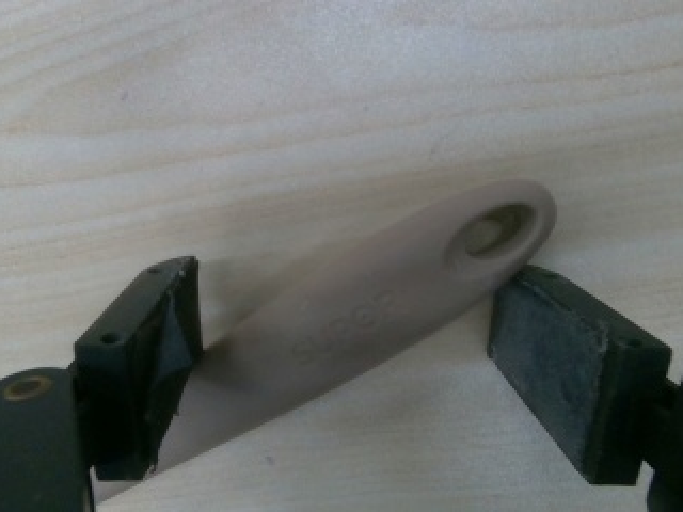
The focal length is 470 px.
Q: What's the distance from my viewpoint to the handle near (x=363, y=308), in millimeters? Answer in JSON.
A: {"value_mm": 107}
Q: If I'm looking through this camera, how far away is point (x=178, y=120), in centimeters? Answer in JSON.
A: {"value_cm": 11.0}
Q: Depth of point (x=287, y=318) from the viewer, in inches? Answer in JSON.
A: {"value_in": 4.3}
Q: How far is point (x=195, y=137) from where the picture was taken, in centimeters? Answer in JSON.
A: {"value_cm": 11.1}
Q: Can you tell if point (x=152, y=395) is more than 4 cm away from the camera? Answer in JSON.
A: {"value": true}
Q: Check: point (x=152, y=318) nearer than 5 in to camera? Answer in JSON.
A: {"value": true}
